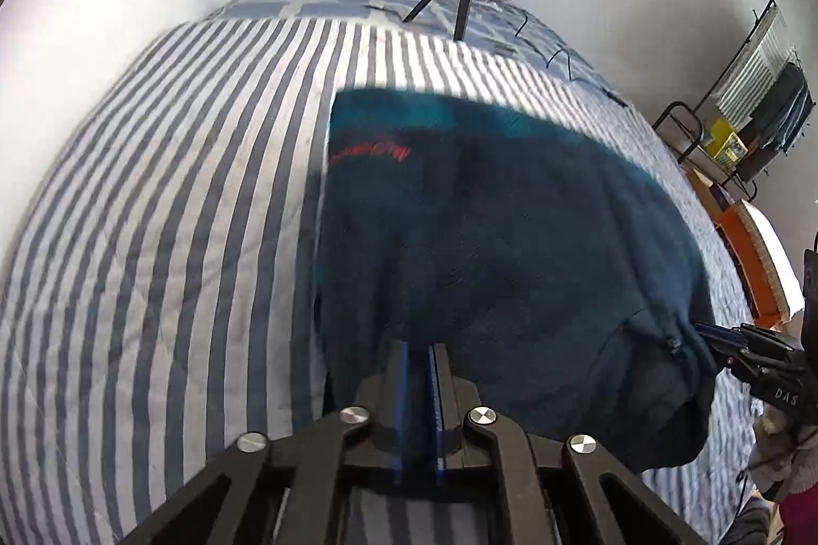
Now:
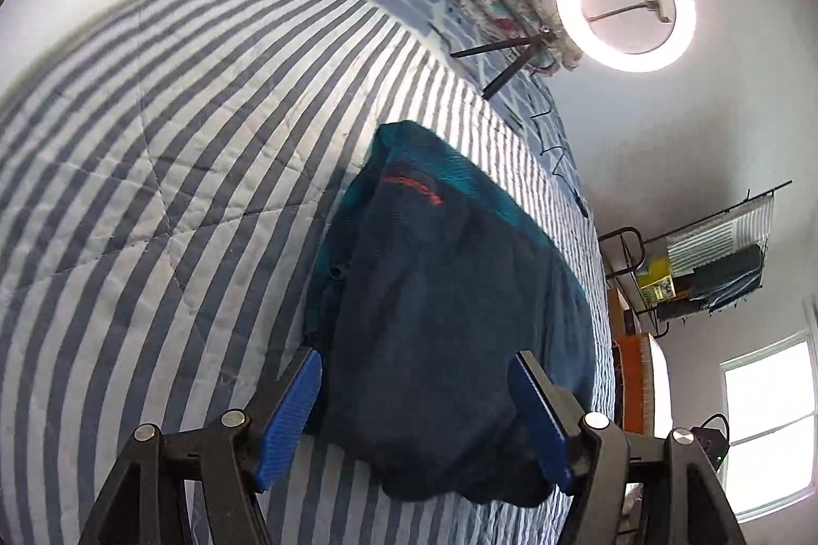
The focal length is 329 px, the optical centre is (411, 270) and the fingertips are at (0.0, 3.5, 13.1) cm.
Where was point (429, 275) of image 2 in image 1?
[432, 239]
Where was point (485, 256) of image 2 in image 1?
[505, 187]
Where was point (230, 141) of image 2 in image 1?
[185, 209]
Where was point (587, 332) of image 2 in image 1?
[678, 223]
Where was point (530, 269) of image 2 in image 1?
[574, 179]
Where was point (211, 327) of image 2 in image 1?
[224, 399]
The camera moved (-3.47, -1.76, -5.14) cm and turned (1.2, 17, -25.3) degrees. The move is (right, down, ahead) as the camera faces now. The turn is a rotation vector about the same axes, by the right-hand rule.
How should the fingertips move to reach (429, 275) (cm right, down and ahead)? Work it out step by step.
In image 1: (432, 239)
Lens distortion: small
Corrected for the turn = (432, 239) rotated by (-1.2, -17, 25.3) degrees = (346, 236)
Shift in x = 346 - 429 = -83 px
Pixels from centre = 346 - 411 = -65 px
Depth = (focal length × move right - pixels from centre × move ahead) / shift = (329 × (-3.47) - (-65) × (-5.14)) / (-83) = (-1141.63 - 334.1) / (-83) = -1475.73 / (-83) = 17.8 cm
Right of the camera = (x - centre x) × depth / focal length = (429 - 411) × 17.8 / 329 = 1.0 cm
Down from the camera = (y - centre y) × depth / focal length = (275 - 270) × 17.8 / 329 = 0.3 cm
From the fingertips = (right, down, depth) - fingertips = (1.0, 0.3, 17.8) - (0.0, 3.5, 13.1) = (1.0, -3.2, 4.7) cm
Is that point where the fingertips would close? no
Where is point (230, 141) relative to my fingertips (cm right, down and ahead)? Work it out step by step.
In image 1: (185, 209)
Lens distortion: noticeable, but triangulation still works here
Corrected for the turn = (185, 209) rotated by (-1.2, -17, 25.3) degrees = (73, 58)
Shift in x = 73 - 230 = -157 px
Pixels from centre = 73 - 411 = -338 px
Depth = (focal length × move right - pixels from centre × move ahead) / shift = (329 × (-3.47) - (-338) × (-5.14)) / (-157) = (-1141.63 - 1737.32) / (-157) = -2878.95 / (-157) = 18.3 cm
Right of the camera ≈ -12.2 cm
Down from the camera ≈ -8.6 cm
From the fingertips = (right, down, depth) - fingertips = (-12.2, -8.6, 18.3) - (0.0, 3.5, 13.1) = (-12.2, -12.1, 5.2) cm
Is that point where the fingertips would close? no
